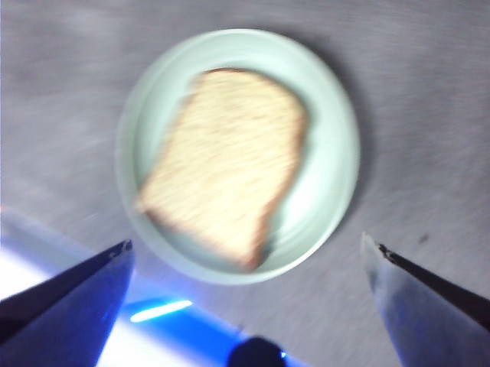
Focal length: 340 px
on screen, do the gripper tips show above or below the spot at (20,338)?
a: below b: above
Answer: b
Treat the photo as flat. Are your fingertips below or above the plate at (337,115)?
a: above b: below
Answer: b
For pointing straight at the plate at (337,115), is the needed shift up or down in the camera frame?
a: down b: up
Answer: b
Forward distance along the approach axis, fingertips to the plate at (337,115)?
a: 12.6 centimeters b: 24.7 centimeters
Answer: a
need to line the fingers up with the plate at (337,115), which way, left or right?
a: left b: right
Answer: b
